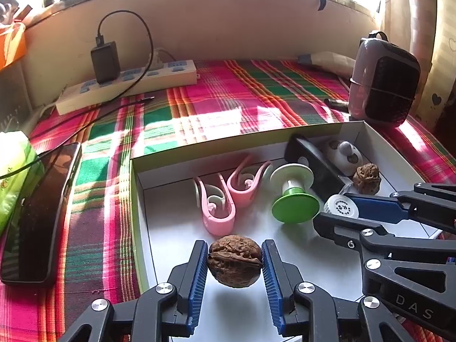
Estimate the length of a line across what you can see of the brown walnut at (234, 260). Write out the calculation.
Physical span ≈ 2.8 cm
Endpoints: (228, 286), (241, 236)
Apparent span = √((241 - 228)² + (286 - 236)²) = 52 px
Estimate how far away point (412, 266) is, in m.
0.070
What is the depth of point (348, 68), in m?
0.380
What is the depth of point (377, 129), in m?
0.270
